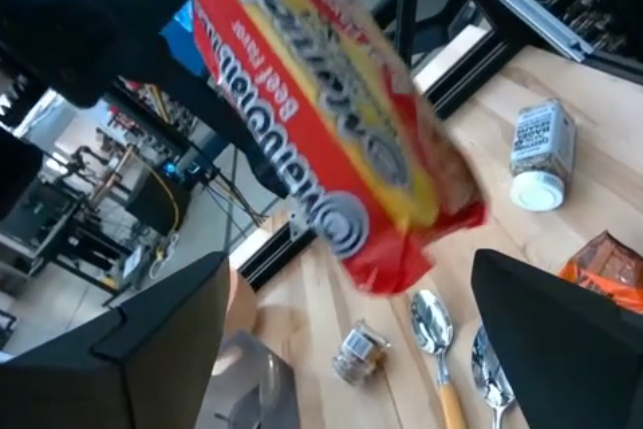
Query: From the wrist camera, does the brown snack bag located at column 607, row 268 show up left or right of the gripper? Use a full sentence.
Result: With respect to the fingers, the brown snack bag located at column 607, row 268 is located on the right.
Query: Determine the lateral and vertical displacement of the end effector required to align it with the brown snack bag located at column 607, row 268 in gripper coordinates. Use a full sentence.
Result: To line the gripper up with the brown snack bag located at column 607, row 268 in its own frame, it should move 19.9 cm to the right and 10.0 cm down.
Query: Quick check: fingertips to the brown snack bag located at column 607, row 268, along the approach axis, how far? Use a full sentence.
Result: The approach-axis offset between the TCP and the brown snack bag located at column 607, row 268 is 17.2 cm.
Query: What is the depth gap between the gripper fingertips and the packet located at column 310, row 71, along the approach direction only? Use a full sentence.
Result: Depth-wise, along the approach, the packet located at column 310, row 71 lies in front of the fingers by 2.6 cm.
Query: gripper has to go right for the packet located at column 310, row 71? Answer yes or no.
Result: no
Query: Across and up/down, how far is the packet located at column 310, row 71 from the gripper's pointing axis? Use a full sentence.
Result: To line the gripper up with the packet located at column 310, row 71 in its own frame, it should move 1.1 cm to the left and 4.6 cm up.
